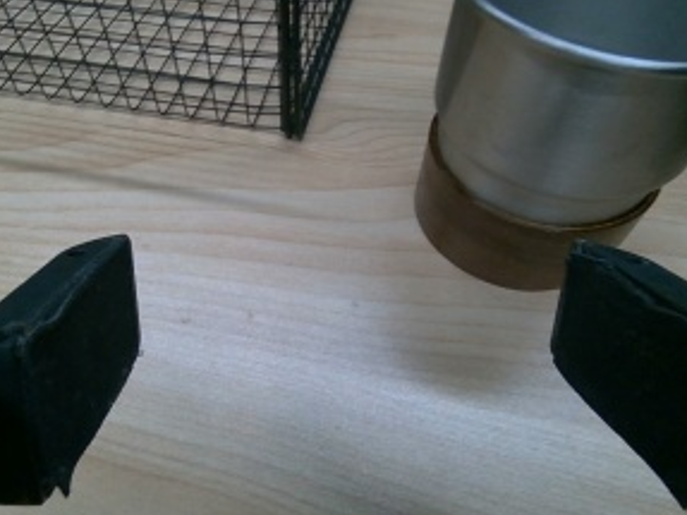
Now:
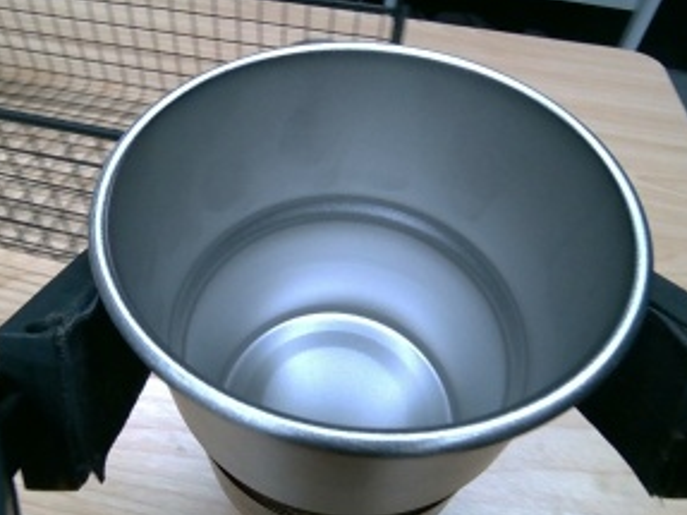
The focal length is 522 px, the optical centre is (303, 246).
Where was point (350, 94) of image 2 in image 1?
out of view
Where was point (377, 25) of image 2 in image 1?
out of view
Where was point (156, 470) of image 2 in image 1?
hidden
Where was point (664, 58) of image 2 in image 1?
out of view
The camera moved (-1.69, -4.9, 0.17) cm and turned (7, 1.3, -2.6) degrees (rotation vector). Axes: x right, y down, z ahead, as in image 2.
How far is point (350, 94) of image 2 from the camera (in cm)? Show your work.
Same point in image 1: out of view, so can't triangulate
Depth ~ 9.6 cm
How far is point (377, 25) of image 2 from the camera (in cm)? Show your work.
Same point in image 1: out of view, so can't triangulate
Depth ~ 41.9 cm
